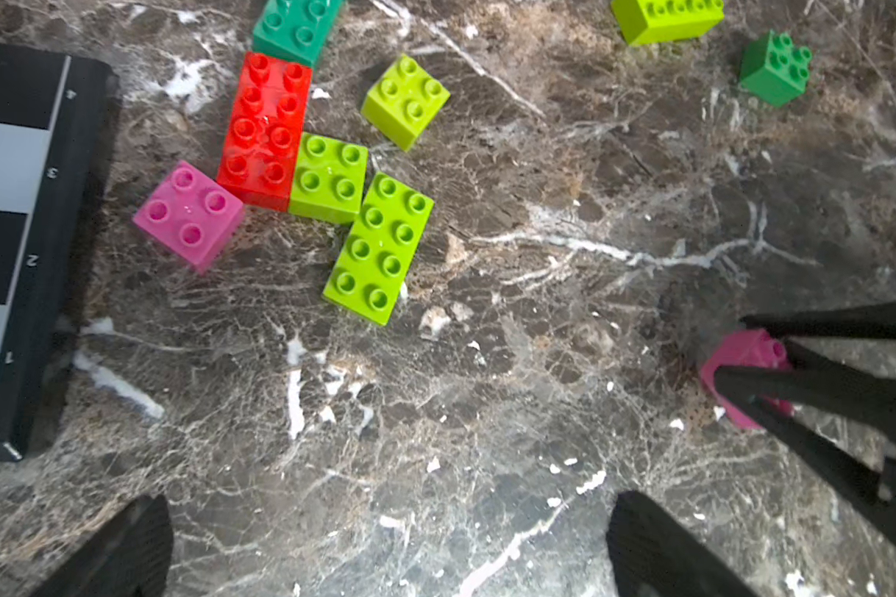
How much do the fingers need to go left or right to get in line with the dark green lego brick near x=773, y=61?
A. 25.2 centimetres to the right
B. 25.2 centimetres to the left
A
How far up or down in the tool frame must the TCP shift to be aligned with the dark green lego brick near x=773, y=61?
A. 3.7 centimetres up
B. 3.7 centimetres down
A
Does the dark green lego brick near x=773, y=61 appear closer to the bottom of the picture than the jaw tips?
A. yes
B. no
B
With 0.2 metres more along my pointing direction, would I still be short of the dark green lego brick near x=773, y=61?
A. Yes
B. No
A
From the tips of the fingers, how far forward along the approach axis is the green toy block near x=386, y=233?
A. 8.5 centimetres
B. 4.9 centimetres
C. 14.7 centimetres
C
